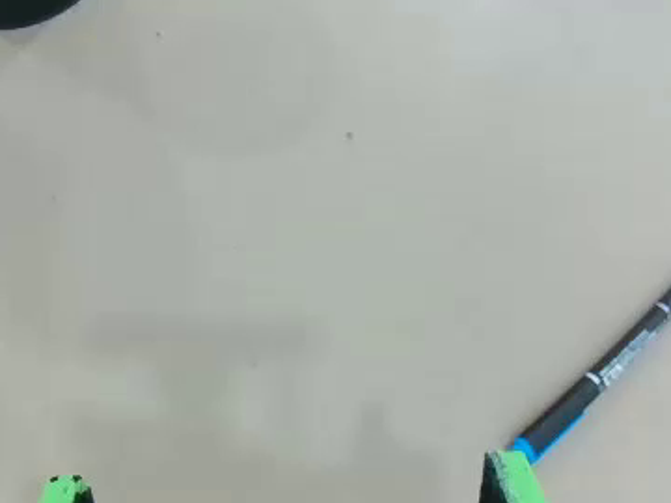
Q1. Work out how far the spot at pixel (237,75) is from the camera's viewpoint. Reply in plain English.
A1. I'd say 28 cm.

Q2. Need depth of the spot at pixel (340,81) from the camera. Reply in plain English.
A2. Its depth is about 28 cm.

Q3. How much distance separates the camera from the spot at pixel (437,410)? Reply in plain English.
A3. It's roughly 24 cm from the lens.

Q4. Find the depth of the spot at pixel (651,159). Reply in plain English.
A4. About 28 cm.

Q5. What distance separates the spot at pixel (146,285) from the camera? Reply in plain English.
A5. Estimated at 25 cm.

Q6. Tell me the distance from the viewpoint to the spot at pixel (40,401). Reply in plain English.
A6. I'd estimate 23 cm.

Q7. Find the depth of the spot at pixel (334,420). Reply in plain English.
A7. Maybe 24 cm.

